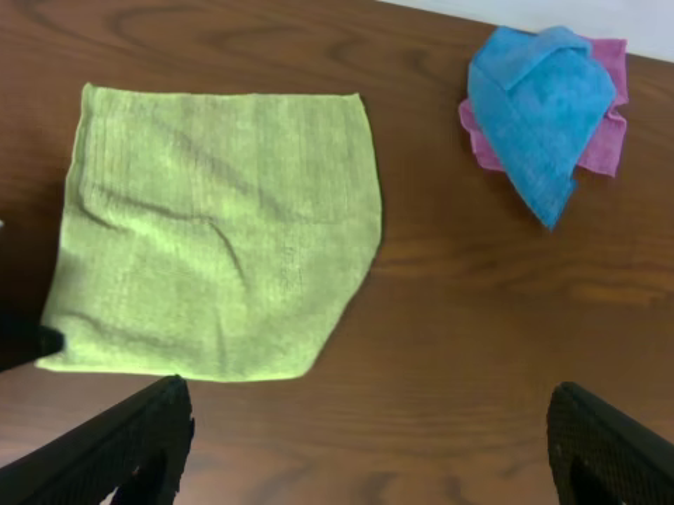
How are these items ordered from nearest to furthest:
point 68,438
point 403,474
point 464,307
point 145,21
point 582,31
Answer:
1. point 68,438
2. point 403,474
3. point 464,307
4. point 145,21
5. point 582,31

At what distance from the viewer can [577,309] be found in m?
0.462

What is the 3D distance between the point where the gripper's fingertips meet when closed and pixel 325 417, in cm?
33.1

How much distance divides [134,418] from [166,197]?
398 millimetres

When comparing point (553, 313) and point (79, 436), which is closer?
point (79, 436)

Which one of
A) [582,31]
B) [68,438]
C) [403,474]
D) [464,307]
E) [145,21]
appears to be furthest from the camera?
[582,31]

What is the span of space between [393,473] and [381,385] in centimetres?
7.6

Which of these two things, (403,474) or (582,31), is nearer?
(403,474)

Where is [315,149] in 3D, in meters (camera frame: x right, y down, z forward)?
(-0.022, -0.109, 0.485)

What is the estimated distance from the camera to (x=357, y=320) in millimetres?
436

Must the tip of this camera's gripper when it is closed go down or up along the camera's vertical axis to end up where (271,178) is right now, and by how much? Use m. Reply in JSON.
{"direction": "up", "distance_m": 0.109}

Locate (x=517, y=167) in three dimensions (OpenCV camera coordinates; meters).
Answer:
(0.193, -0.091, 0.473)

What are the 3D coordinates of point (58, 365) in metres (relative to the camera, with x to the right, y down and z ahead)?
(-0.232, 0.094, 0.394)

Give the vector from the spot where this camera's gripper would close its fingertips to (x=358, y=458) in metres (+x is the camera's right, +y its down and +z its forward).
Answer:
(0.014, 0.146, 0.304)

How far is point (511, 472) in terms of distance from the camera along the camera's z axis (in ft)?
1.334

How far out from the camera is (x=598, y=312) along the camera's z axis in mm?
464

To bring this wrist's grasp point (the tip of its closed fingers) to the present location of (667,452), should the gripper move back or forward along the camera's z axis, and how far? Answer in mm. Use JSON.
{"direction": "back", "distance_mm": 31}

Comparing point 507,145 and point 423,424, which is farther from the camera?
point 507,145

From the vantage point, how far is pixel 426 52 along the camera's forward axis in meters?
0.543

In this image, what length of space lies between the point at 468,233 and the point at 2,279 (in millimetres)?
438

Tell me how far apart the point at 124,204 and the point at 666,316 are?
572 mm

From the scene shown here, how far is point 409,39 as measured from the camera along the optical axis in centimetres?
54.5

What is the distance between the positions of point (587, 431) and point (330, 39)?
53.4cm

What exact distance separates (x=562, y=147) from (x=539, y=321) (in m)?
0.196

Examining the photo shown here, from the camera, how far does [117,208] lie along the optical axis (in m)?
0.442

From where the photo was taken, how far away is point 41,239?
42.9 cm

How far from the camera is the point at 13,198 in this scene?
438mm
